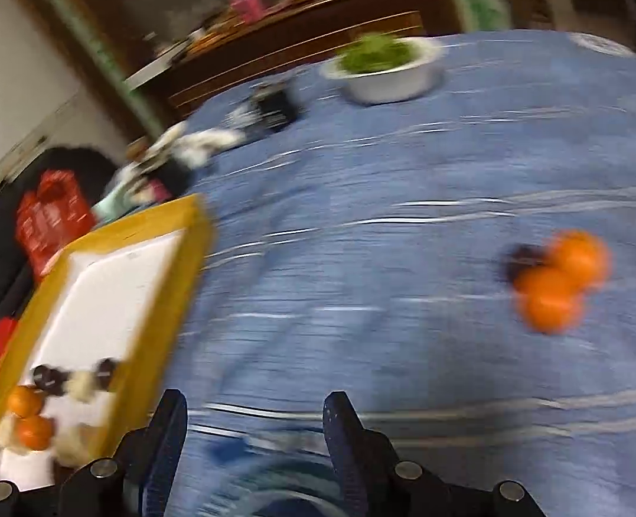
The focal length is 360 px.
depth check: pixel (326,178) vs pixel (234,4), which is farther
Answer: pixel (234,4)
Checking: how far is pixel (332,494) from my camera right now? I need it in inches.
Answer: 5.8
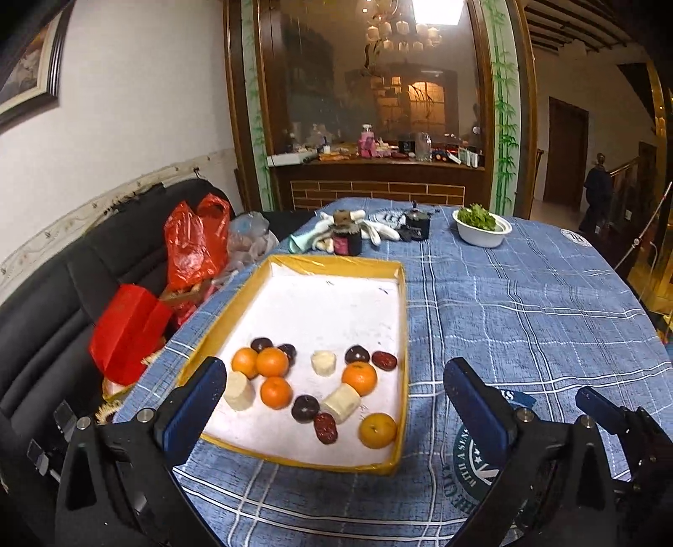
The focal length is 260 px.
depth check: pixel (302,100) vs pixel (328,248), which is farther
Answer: pixel (302,100)
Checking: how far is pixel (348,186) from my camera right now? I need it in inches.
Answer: 51.5
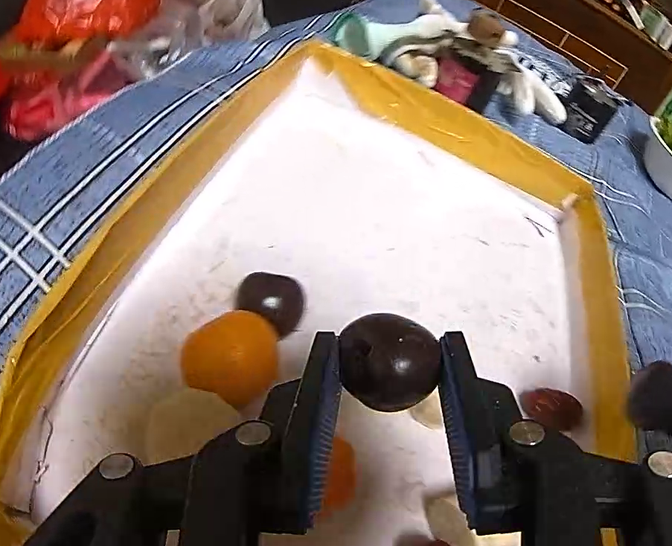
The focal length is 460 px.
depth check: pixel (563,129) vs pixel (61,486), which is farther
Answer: pixel (563,129)
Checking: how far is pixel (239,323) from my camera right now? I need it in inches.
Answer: 6.1
